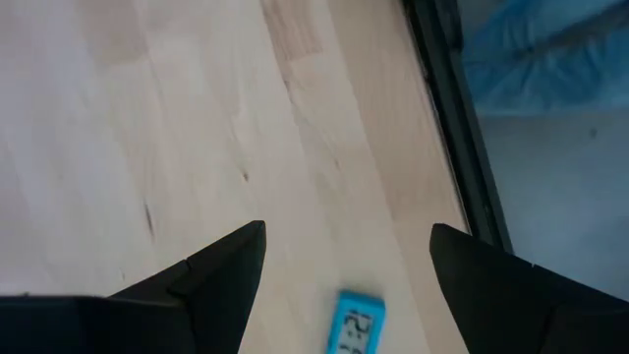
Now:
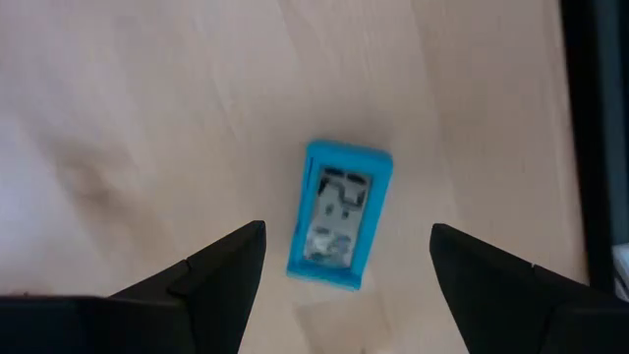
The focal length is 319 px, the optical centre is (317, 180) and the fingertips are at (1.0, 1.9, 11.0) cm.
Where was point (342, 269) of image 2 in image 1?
out of view
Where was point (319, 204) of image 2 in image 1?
[344, 329]
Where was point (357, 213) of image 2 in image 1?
[365, 336]
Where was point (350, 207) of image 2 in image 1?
[361, 332]
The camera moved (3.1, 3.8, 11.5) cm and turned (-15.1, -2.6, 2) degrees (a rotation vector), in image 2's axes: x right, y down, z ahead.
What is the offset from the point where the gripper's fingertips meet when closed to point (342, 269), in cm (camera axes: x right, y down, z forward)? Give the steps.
Match in image 1: out of view, so can't triangulate
Depth by eye ≈ 14.6 cm
Right of the camera = (x - centre x) * depth / focal length = (342 - 317) * 14.6 / 319 = 1.1 cm
Down from the camera = (y - centre y) * depth / focal length = (269 - 180) * 14.6 / 319 = 4.1 cm
From the fingertips = (right, down, depth) - fingertips = (1.1, 4.1, 14.6) - (1.0, 1.9, 11.0) = (0.1, 2.2, 3.6) cm
Between the fingers? no
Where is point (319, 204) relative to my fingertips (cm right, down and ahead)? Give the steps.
Match in image 1: (344, 329)
Lens distortion: small
With the camera's turn undone = (344, 329) rotated by (15.1, 2.6, -2) degrees = (359, 235)
Shift in x = 359 - 319 = 40 px
Pixels from centre = 359 - 317 = 42 px
Depth = (focal length * move right - pixels from centre * move ahead) / shift = (319 * 3.1 - 42 * 11.5) / 40 = (988.9 - 483) / 40 = 505.9 / 40 = 12.6 cm
Right of the camera = (x - centre x) * depth / focal length = (319 - 317) * 12.6 / 319 = 0.1 cm
Down from the camera = (y - centre y) * depth / focal length = (204 - 180) * 12.6 / 319 = 0.9 cm
From the fingertips = (right, down, depth) - fingertips = (0.1, 0.9, 12.6) - (1.0, 1.9, 11.0) = (-0.9, -1.0, 1.6) cm
Between the fingers? no
